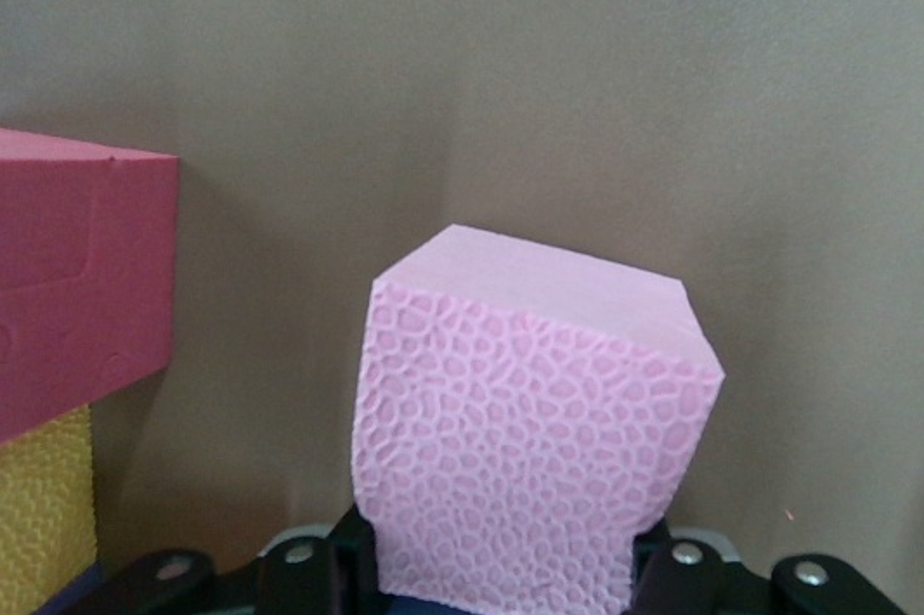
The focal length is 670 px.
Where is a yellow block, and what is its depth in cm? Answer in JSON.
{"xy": [42, 470], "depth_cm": 17.9}
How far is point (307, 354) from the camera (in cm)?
18.5
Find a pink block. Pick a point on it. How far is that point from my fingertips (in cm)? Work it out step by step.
Where the fingertips would meet: pixel (512, 519), depth ≈ 16.4 cm
Pink block: pixel (540, 380), depth ≈ 11.7 cm
Forward = object depth − fingertip depth = 11.7 − 16.4 = -4.7 cm
Right of the fingertips ≈ 0.8 cm
Down from the fingertips ≈ -4.2 cm
Straight-line distance = √(forward² + right² + down²) = √((-4.7)² + 0.8² + (-4.2)²) = 6.4 cm
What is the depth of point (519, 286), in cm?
13.0
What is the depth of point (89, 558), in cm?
20.0
